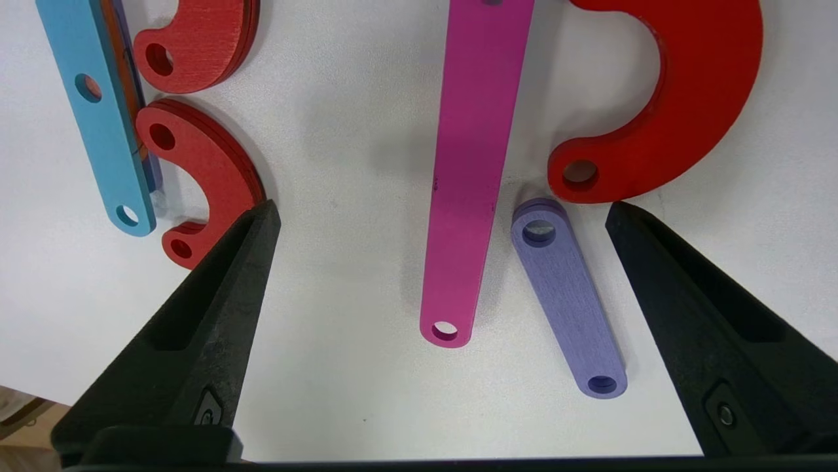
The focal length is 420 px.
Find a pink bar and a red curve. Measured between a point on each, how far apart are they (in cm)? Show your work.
Pink bar: at (471, 170), depth ≈ 12.2 cm
Red curve: at (687, 111), depth ≈ 10.4 cm
Difference in the image plane ≈ 5.3 cm
Depth difference = 12.2 - 10.4 = 1.8 cm
Distance = √(difference in the image plane² + depth difference²) = √(5.3² + 1.8²) = 5.6 cm
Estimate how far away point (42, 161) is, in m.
0.182
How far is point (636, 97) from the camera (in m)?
0.112
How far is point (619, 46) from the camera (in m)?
0.107
